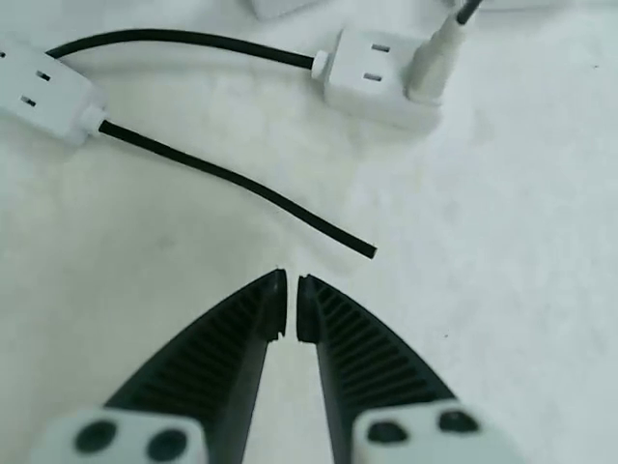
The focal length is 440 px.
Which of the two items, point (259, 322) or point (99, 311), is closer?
point (259, 322)

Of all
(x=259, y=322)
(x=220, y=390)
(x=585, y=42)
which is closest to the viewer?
(x=220, y=390)

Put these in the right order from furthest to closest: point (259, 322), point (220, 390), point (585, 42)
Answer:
1. point (585, 42)
2. point (259, 322)
3. point (220, 390)

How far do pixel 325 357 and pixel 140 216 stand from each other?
128mm

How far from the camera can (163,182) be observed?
19.7cm

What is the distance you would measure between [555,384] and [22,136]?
0.256m

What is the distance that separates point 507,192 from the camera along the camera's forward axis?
178mm

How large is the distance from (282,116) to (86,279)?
114 millimetres

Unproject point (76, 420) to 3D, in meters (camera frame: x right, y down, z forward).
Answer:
(-0.038, 0.033, 0.074)

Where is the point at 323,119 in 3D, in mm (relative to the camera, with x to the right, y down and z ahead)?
(9, -46, 190)

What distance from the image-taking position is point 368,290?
0.182 meters

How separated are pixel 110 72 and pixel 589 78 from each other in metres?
0.209

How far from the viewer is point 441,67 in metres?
0.144

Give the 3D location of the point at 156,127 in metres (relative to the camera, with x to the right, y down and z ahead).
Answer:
(-0.067, -0.045, 0.200)

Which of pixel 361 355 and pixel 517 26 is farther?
pixel 517 26

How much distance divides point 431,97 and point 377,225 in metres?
0.055

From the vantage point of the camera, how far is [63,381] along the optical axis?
0.636ft

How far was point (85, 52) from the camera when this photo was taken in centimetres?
21.0

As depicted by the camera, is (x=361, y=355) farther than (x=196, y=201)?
No

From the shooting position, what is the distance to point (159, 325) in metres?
0.191

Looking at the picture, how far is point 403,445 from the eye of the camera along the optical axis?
0.072m

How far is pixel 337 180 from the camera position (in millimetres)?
187

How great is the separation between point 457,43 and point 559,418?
0.143 metres
